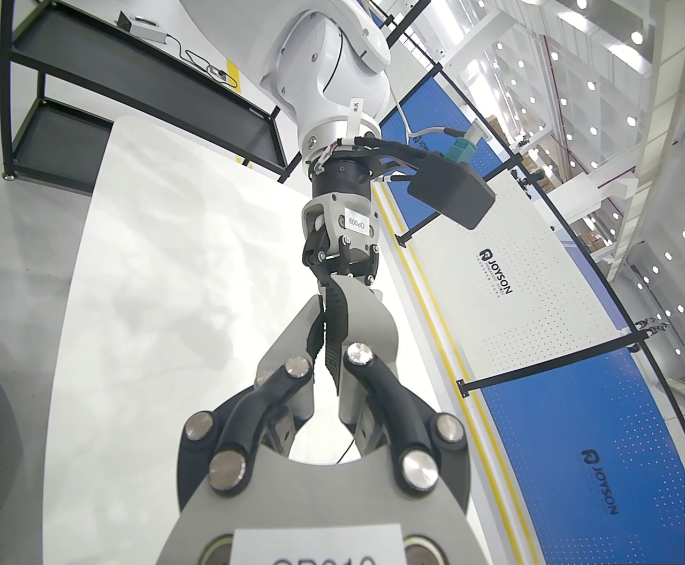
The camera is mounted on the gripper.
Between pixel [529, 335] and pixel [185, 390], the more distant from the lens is pixel [529, 335].
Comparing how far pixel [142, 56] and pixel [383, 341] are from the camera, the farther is pixel [142, 56].
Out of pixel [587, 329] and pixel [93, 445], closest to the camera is pixel [93, 445].
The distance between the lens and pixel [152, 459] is 20.8 cm.
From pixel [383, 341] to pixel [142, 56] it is 106.4 cm.
